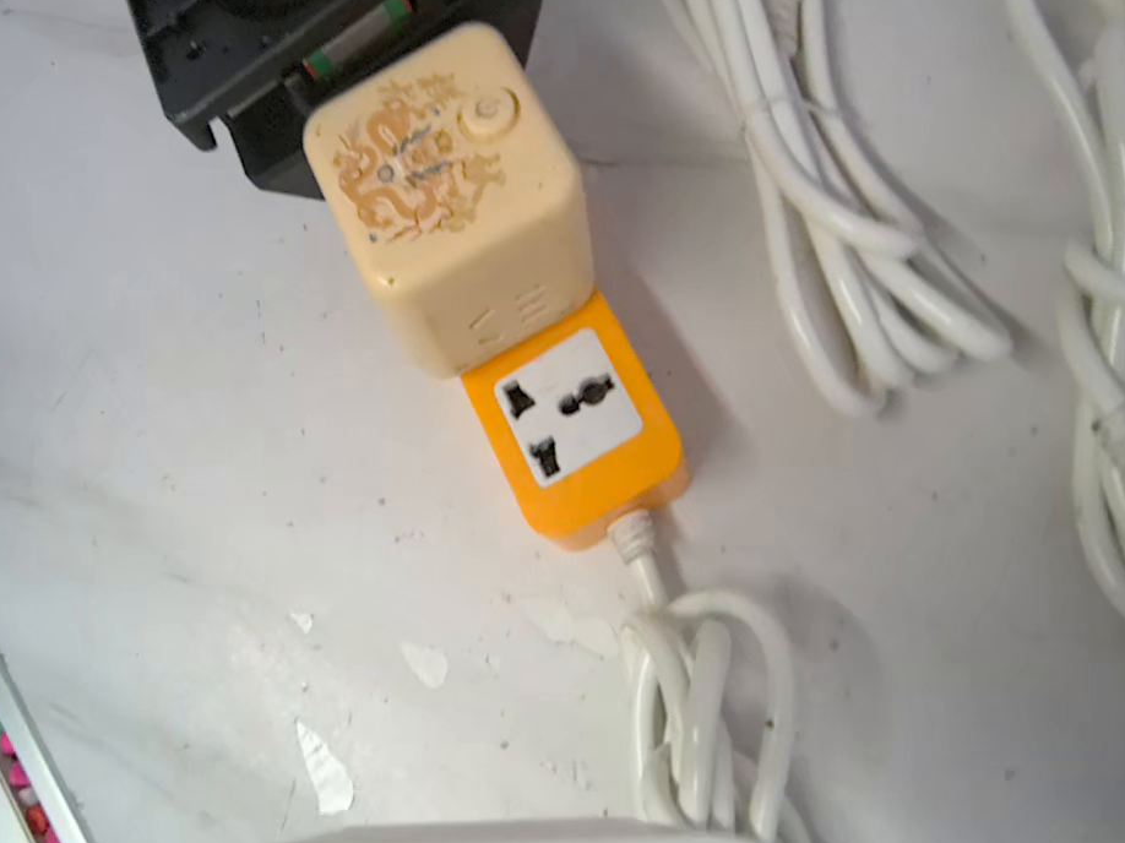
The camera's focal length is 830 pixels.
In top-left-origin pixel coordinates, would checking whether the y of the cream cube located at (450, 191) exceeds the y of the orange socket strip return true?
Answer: no
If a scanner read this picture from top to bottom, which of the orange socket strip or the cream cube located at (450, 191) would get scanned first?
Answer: the cream cube
